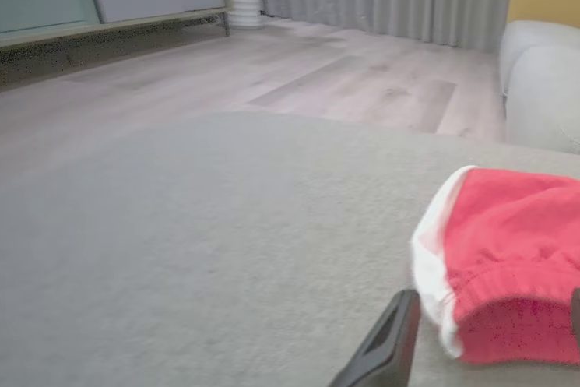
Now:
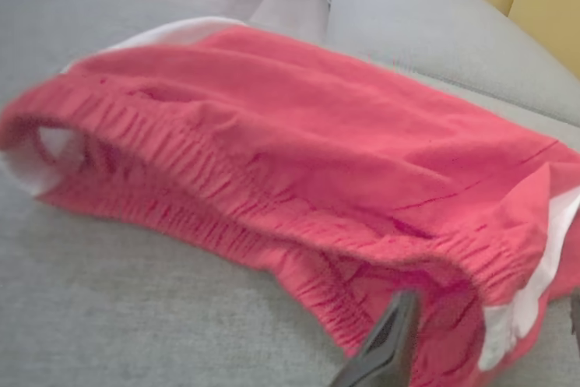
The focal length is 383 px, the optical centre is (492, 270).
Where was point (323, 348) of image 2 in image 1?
out of view
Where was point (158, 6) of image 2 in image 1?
[437, 145]
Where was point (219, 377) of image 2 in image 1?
out of view
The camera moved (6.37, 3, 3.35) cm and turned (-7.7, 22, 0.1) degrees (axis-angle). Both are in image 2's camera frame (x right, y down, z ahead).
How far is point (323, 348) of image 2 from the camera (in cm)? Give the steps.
In image 1: out of view, so can't triangulate
Depth ≈ 13.1 cm
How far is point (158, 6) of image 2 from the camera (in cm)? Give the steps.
In image 1: (437, 145)
Lens distortion: too large to triangulate
Depth ≈ 26.2 cm
